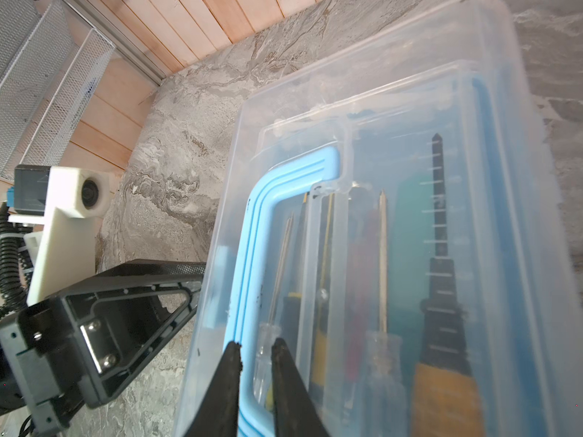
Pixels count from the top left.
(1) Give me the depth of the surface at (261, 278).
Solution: The distance between the lens and the surface at (261, 278) is 5.3 inches.
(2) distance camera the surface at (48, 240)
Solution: From the viewpoint of this photo, the surface at (48, 240) is 5.3 inches away.
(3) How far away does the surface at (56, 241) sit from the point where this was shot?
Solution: The distance between the camera and the surface at (56, 241) comes out to 5.4 inches.
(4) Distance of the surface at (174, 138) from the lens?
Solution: The distance between the camera and the surface at (174, 138) comes out to 18.5 inches.
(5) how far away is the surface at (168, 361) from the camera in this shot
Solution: Judging by eye, the surface at (168, 361) is 11.3 inches from the camera.
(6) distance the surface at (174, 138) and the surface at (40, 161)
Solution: distance from the surface at (174, 138) to the surface at (40, 161) is roughly 9.8 inches
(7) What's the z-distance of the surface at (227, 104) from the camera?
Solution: The estimated depth of the surface at (227, 104) from the camera is 16.1 inches.
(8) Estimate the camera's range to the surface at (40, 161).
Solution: Relative to the camera, the surface at (40, 161) sits at a depth of 15.4 inches.
